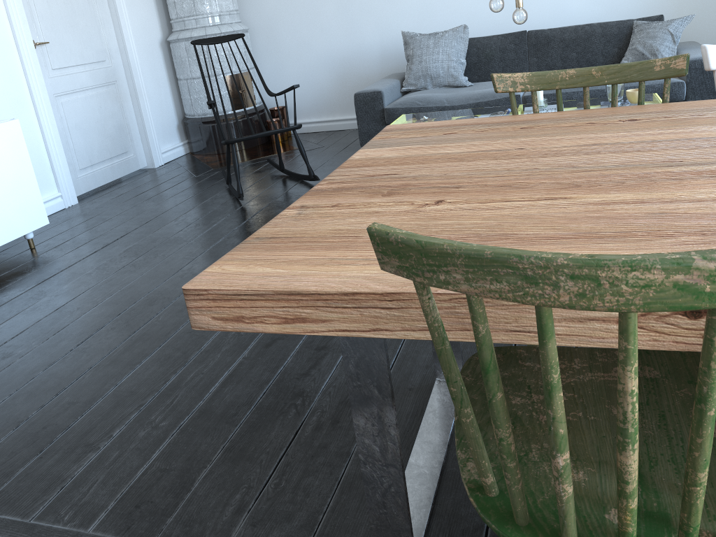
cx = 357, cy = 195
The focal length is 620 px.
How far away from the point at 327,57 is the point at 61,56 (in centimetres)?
221

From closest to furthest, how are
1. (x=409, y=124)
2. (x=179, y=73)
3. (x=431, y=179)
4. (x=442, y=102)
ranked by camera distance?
(x=431, y=179)
(x=409, y=124)
(x=442, y=102)
(x=179, y=73)

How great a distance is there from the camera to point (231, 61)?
17.5ft

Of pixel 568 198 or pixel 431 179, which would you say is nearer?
pixel 568 198

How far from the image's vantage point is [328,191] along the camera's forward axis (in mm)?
1162

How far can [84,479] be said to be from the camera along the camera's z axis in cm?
156

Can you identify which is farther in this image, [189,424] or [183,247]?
[183,247]

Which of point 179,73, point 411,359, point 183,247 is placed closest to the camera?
point 411,359

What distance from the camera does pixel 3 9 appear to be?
3946 millimetres

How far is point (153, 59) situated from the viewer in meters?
5.34

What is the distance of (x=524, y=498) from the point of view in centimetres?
69

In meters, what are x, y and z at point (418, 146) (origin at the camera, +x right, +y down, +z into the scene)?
(0.14, -0.11, 1.42)

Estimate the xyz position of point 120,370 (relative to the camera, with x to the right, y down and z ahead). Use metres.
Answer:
(-0.79, 0.59, 2.05)

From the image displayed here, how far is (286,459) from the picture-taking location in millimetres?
1525

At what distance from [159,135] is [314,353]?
3879 mm

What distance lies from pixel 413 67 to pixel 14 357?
11.0 ft

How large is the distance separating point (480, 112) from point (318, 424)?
9.76 metres

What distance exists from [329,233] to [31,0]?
4204 mm

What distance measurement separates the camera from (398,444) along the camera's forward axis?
43.2 inches

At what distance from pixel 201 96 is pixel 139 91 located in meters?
0.52

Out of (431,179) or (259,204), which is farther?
(259,204)

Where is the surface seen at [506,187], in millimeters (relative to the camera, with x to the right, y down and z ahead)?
(249, -12, 1032)

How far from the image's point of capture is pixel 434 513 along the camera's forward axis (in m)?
1.30
